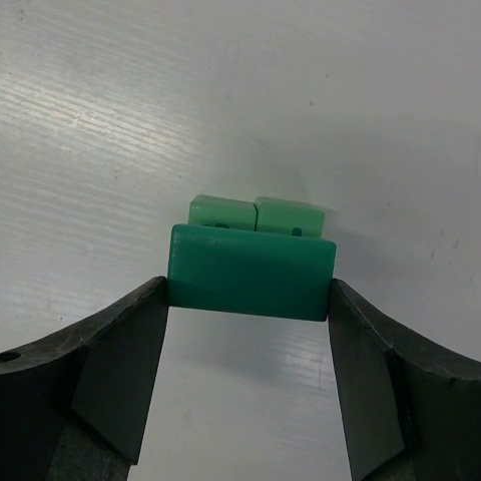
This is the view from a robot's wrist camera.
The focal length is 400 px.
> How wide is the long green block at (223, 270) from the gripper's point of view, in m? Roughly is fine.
Somewhere near 0.03 meters.
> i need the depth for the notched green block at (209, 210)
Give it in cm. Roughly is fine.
Looks like 17 centimeters.
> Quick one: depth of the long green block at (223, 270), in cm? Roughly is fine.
The long green block at (223, 270) sits about 14 centimeters away.
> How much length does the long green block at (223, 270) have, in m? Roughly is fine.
I'd guess 0.06 meters.
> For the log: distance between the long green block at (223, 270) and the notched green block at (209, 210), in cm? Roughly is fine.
4 centimeters or so.
